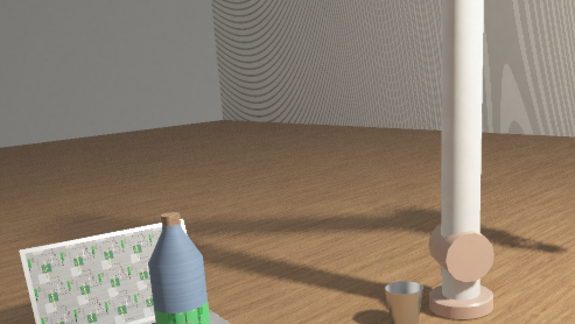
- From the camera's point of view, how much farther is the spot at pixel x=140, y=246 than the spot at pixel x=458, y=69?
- approx. 0.22 m
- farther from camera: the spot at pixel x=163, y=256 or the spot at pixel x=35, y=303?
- the spot at pixel x=35, y=303
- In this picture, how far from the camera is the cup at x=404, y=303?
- approx. 1.23 m
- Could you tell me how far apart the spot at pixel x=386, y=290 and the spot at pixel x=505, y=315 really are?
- approx. 0.27 m
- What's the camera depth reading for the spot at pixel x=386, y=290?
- approx. 1.25 m
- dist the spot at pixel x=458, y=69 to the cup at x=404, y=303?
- approx. 0.48 m
